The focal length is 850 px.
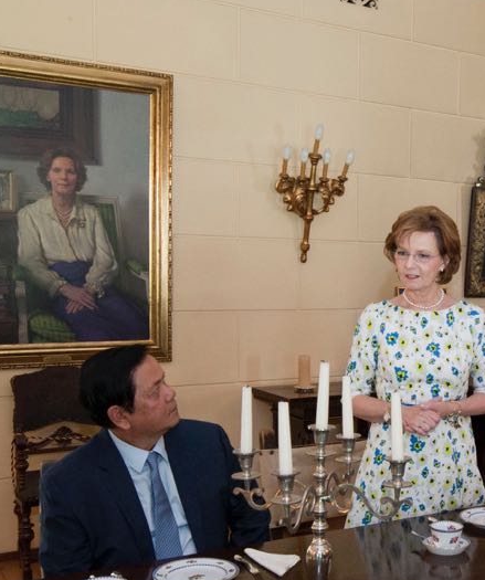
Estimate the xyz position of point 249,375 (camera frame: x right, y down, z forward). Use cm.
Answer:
(5, 55, 548)

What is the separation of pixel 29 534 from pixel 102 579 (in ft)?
9.00

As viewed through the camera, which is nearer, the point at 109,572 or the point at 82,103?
the point at 109,572

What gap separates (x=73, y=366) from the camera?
4.90 metres

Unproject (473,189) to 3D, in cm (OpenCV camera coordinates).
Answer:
(171, -74, 621)

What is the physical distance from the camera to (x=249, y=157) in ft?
17.9

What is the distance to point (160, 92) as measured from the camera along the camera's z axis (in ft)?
16.8

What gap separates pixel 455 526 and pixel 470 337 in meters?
1.01

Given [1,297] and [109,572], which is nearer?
[109,572]

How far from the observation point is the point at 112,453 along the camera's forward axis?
8.46 feet

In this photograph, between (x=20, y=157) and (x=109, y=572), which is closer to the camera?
(x=109, y=572)

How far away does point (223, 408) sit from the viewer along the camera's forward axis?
5.39 m

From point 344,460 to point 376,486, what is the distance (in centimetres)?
140

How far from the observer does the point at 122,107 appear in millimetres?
5029

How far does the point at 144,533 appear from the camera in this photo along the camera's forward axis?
2.51 m

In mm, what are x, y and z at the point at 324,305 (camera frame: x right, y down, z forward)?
(562, 108, 5756)

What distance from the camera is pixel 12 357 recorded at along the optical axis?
477 cm

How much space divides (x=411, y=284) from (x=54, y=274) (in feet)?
7.51

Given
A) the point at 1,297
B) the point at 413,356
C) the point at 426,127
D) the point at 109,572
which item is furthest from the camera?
the point at 426,127

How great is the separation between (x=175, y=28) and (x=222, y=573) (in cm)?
381

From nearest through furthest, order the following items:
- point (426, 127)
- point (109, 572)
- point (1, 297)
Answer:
1. point (109, 572)
2. point (1, 297)
3. point (426, 127)

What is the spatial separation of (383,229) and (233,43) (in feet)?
5.29

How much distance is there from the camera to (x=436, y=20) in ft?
20.1
